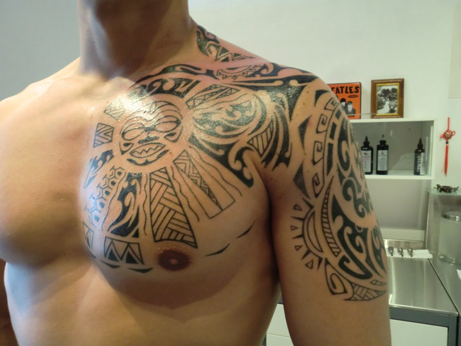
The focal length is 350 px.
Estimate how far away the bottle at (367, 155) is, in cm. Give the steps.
Endpoints: (365, 136), (369, 174)
Real span ≈ 19.0 cm
Span in the image = √((369 − 365)² + (174 − 136)²) = 38 px
Distance = focal length × real span / span in the image = 350 × 19.0 / 38 = 175.0 cm
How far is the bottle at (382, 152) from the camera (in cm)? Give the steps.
Endpoints: (383, 134), (381, 174)
Real span ≈ 19.5 cm
Span in the image = √((383 − 381)² + (174 − 134)²) = 40 px
Distance = focal length × real span / span in the image = 350 × 19.5 / 40 = 170.6 cm
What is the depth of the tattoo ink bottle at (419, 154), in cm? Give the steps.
Endpoints: (420, 137), (420, 175)
Real span ≈ 17.8 cm
Span in the image = 175 − 137 = 38 px
Distance = focal length × real span / span in the image = 350 × 17.8 / 38 = 163.9 cm
